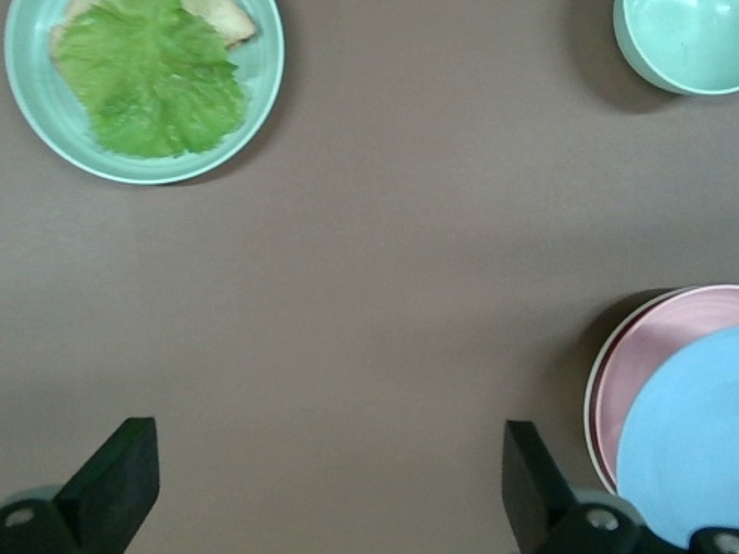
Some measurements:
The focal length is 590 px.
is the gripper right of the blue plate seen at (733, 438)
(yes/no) No
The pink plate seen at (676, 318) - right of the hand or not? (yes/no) Yes
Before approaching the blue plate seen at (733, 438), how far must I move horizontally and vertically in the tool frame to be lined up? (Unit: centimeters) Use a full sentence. The sideways and vertical offset from the gripper's axis to the blue plate seen at (733, 438) is 25.5 centimetres right and 9.4 centimetres down.
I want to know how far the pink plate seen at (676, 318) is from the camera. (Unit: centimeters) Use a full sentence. The distance from the camera to the pink plate seen at (676, 318) is 46.0 centimetres.
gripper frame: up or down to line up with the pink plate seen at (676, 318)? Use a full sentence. For pointing at the pink plate seen at (676, 318), the required vertical shift in the gripper's own frame is down.
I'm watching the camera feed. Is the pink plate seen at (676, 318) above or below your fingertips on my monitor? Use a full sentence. In the 2D image, the pink plate seen at (676, 318) is above the fingertips.
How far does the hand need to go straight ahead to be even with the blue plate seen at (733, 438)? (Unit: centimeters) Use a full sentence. Along where the gripper points, the separation between its tips and the blue plate seen at (733, 438) is 21.8 centimetres.
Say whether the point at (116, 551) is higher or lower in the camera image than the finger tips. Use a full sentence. The point at (116, 551) is lower in the camera image.
